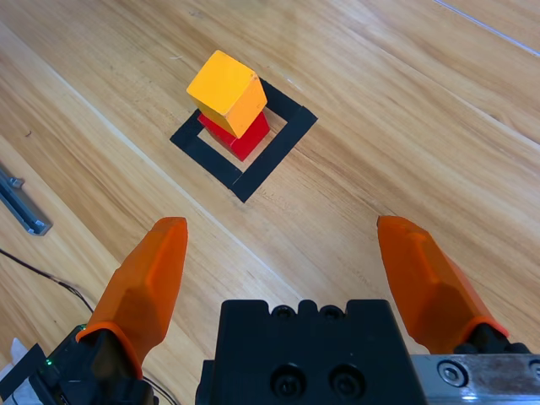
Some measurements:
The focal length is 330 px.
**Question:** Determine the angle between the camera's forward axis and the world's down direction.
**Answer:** 16°

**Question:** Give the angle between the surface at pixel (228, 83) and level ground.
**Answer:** 0°

